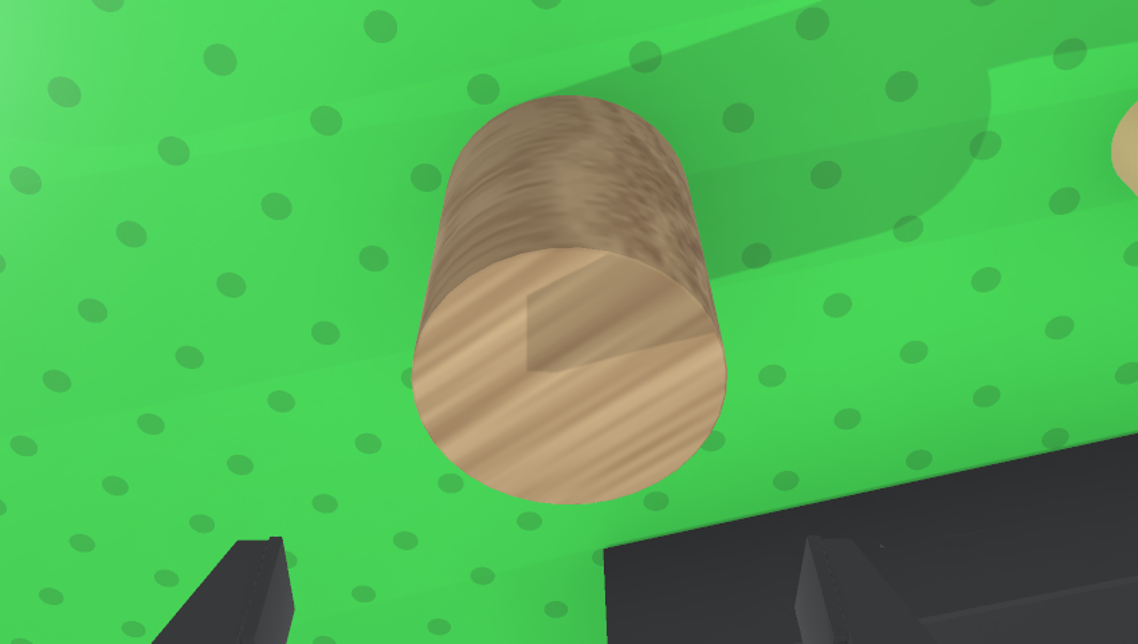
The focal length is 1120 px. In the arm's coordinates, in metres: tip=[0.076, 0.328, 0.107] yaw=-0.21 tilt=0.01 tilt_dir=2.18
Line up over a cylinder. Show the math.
Cylinder: at (568, 307)
Spot straight below the gripper: (548, 400)
Gap right in the picture ~ 0.003 m
Gap up in the picture ~ 0.017 m
Picture right, in the arm's axes = (cos(yaw), sin(yaw)) = (cos(-0.21), sin(-0.21)) = (0.978, -0.208)
Picture up, in the arm's axes = (-sin(yaw), cos(yaw)) = (0.208, 0.978)
Move = gap right * picture right + gap up * picture up = 0.003 * (0.978, -0.208) + 0.017 * (0.208, 0.978) = (0.006, 0.016) m
New position = tip + move = (0.076, 0.328) + (0.006, 0.016) = (0.082, 0.344) m
Distance to move = sqrt(0.006**2 + 0.016**2) = 0.017 m
Already lined up (within 0.02 m)? 0.017 < 0.02, so yes
